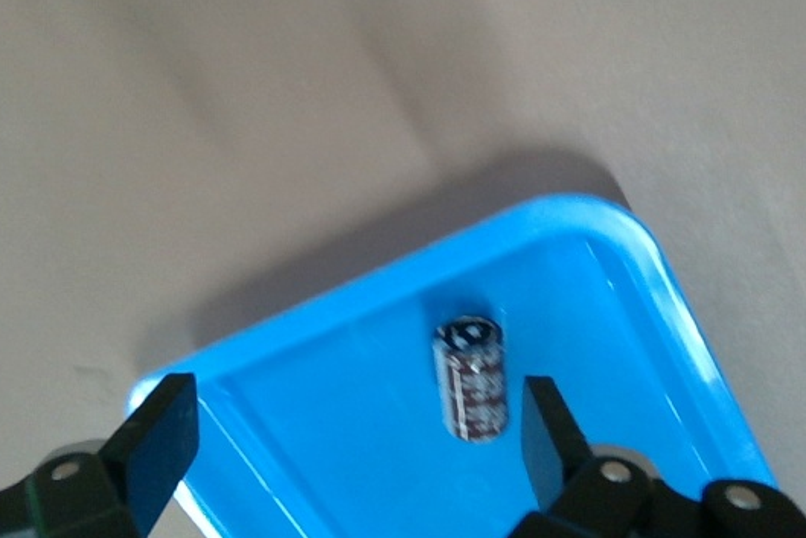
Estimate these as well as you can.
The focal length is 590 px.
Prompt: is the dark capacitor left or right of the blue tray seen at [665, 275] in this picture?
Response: Left.

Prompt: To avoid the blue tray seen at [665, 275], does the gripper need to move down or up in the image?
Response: Down.

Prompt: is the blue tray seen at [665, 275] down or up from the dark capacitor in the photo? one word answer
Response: Up.

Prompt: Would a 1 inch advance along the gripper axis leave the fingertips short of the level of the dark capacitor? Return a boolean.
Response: True

